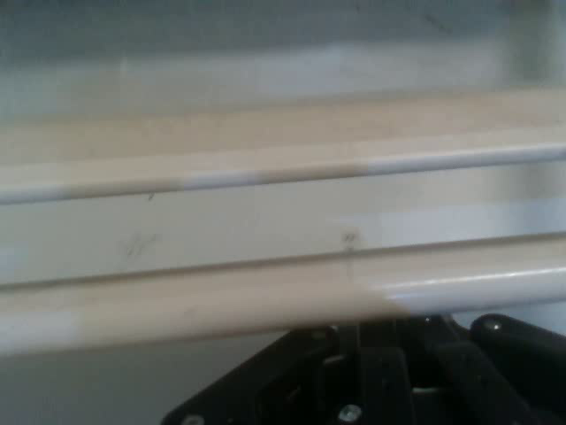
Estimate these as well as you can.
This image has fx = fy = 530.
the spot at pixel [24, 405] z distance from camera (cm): 28
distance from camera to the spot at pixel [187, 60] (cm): 29
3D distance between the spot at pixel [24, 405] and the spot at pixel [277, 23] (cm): 24
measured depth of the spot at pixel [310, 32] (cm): 29
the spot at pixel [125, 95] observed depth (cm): 28
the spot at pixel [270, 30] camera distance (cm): 29
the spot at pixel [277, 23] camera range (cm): 29
